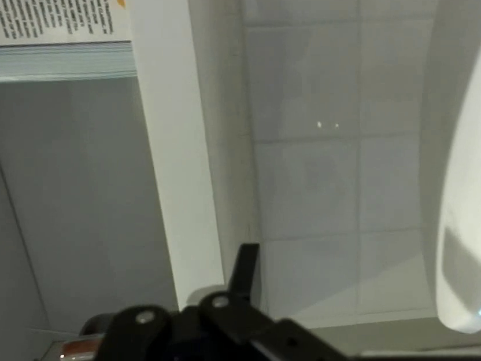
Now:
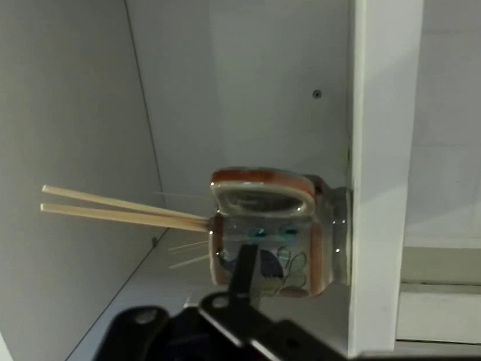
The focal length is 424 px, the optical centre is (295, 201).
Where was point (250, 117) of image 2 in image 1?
[132, 226]
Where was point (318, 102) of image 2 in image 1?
hidden
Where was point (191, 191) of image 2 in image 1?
[76, 302]
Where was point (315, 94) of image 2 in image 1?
hidden
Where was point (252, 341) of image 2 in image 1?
on the gripper
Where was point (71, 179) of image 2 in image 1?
out of view
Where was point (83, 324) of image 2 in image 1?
out of view
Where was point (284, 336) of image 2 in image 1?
on the gripper
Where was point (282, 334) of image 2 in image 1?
on the gripper
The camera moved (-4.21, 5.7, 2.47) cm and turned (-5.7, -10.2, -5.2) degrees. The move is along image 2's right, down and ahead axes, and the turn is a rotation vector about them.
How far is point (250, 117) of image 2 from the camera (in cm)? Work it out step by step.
Match in image 1: (132, 226)
Lens distortion: small
Without the rotation = (132, 226) rotated by (5.7, 10.2, 5.2) degrees = (214, 173)
Shift in y = 173 − 117 = 56 px
Pixels from centre = 173 − 201 = -28 px
Depth = (focal length × move down − pixels from centre × move ahead) / shift = (424 × 5.7 − (-28) × 2.47) / 56 = (2416.8 − (-69.16)) / 56 = 2485.96 / 56 = 44.4 cm
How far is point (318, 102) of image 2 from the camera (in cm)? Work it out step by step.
Match in image 1: hidden, so can't triangulate
Depth by eye ≈ 42.9 cm
